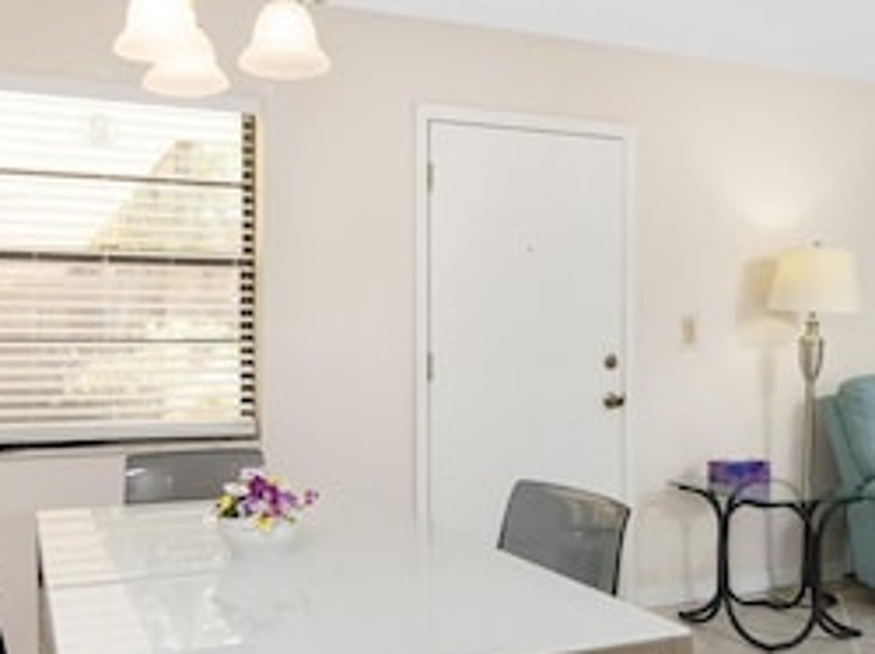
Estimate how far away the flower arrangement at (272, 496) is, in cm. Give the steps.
Opposite edges: (224, 485), (301, 519)
Actual size ≈ 18.0 cm
Apparent size = √((301 − 224)² + (519 − 485)²) = 84 px
Focal length ≈ 910 px
Distance from the camera = focal length × actual size / apparent size = 910 × 18.0 / 84 = 195.0 cm
